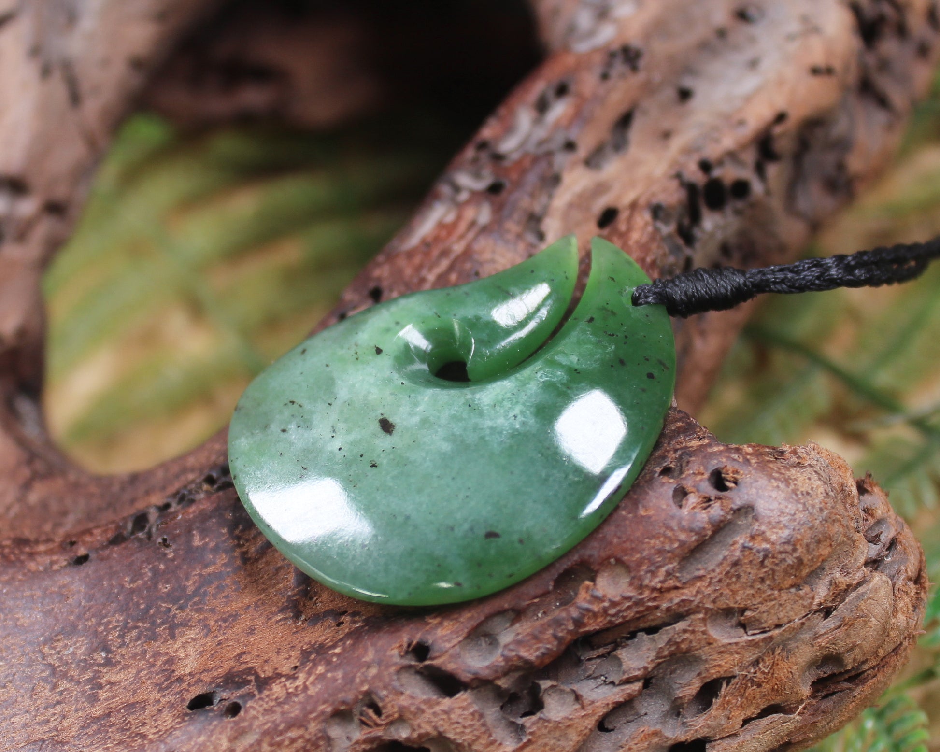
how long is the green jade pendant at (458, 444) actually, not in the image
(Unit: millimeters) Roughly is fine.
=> 41
